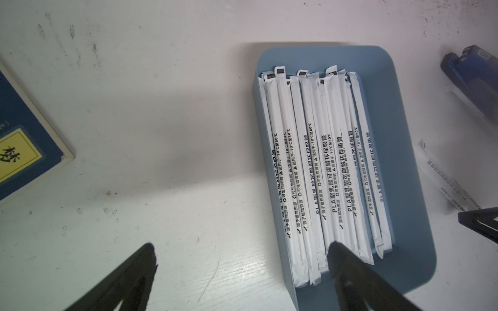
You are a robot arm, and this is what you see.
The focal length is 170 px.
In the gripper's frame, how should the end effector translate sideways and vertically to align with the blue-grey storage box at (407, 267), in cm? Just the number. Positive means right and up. (20.2, -13.0)
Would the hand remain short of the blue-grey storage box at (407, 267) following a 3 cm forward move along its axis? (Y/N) Y
